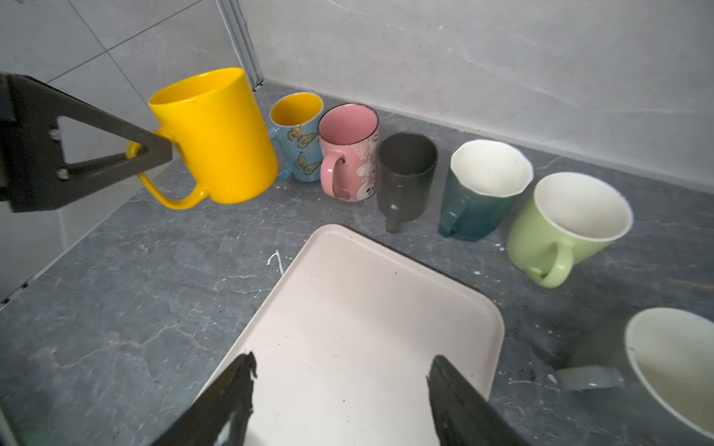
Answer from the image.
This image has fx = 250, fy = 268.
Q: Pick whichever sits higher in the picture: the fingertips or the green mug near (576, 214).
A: In the picture, the green mug near (576, 214) appears higher than the fingertips.
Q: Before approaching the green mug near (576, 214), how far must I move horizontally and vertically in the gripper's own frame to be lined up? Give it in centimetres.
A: To line the gripper up with the green mug near (576, 214) in its own frame, it should move 26.9 centimetres right and 3.1 centimetres down.
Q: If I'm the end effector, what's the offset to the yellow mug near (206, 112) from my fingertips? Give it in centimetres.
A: Shift 9.8 centimetres left, 7.2 centimetres up and 14.4 centimetres forward.
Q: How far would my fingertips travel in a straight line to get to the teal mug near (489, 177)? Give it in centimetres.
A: Roughly 30.7 centimetres.
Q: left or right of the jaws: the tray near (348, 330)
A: The answer is right.
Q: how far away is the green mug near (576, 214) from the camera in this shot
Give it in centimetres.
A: Around 28.2 centimetres.
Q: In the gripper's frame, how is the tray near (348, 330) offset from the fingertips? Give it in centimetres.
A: In the tool frame, the offset from the fingertips to the tray near (348, 330) is 1.2 centimetres right, 16.7 centimetres down and 16.2 centimetres forward.
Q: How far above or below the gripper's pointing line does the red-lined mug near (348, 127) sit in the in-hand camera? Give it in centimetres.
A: Just 3.7 centimetres up.
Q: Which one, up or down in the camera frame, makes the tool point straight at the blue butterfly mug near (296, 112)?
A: That's a move up.
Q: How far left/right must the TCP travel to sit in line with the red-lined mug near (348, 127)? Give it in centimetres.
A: Something like 1.6 centimetres right.
